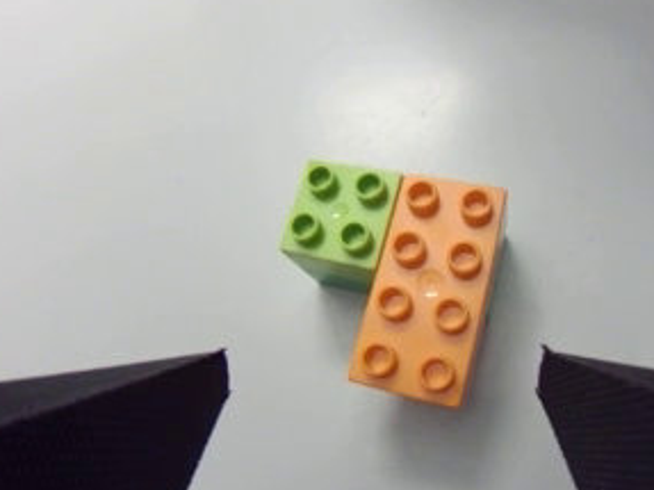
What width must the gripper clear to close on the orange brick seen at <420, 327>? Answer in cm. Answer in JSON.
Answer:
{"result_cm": 3.1}
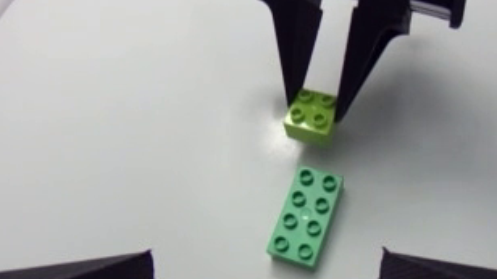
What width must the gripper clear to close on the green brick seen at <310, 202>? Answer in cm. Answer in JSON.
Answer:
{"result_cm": 3.1}
